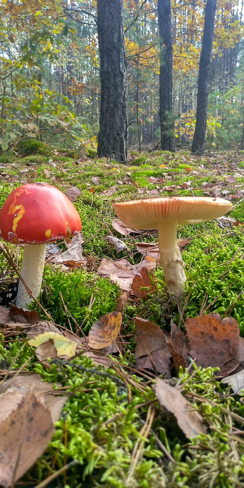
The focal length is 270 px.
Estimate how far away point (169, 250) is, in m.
0.243
